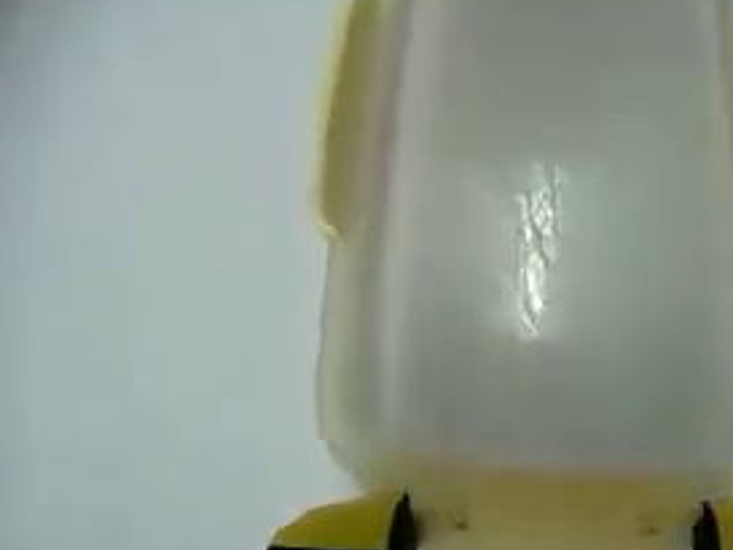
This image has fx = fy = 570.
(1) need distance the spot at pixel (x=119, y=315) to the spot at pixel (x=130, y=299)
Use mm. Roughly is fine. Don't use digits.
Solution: Six millimetres.
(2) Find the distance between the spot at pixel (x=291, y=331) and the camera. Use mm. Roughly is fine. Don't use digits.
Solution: One hundred forty-seven millimetres.
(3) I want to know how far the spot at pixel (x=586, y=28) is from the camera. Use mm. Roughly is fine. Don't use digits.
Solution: One hundred thirty-two millimetres.
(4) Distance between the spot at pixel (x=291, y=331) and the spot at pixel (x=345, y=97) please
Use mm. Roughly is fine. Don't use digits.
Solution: Sixty-two millimetres.
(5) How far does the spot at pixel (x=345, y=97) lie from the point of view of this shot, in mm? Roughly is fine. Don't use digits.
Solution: One hundred forty-eight millimetres.
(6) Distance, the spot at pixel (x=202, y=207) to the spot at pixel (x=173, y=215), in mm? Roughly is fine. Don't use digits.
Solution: Eleven millimetres.
